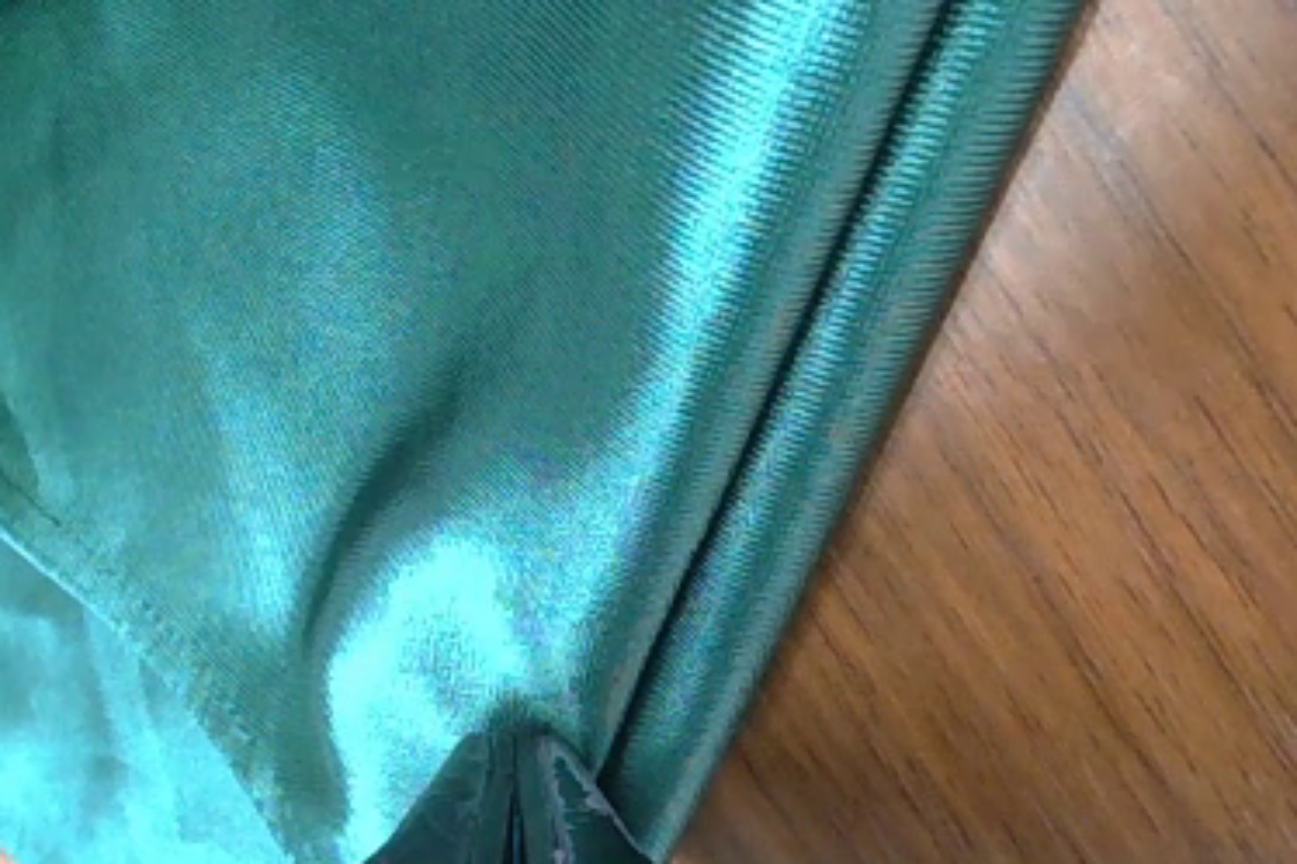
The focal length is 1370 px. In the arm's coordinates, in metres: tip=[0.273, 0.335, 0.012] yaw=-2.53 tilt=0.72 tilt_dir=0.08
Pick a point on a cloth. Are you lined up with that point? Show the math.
Cloth: pixel (296, 248)
Going straight down, the gripper lands at: (535, 745)
Gap right in the image ≈ -0.030 m
Gap up in the image ≈ 0.051 m
Image right, in the arm's axes = (cos(yaw), sin(yaw)) = (cos(-2.53), sin(-2.53)) = (-0.819, -0.574)
Image up, in the arm's axes = (-sin(yaw), cos(yaw)) = (0.574, -0.819)
Move = gap right * image right + gap up * image up = -0.030 * (-0.819, -0.574) + 0.051 * (0.574, -0.819) = (0.054, -0.025) m
Target = tip + move = (0.273, 0.335) + (0.054, -0.025) = (0.327, 0.310) m
Length of the move = sqrt(0.054^2 + (-0.025)^2) = 0.060 m
Lined up (within 0.02 m)? 0.060 >= 0.02, so no
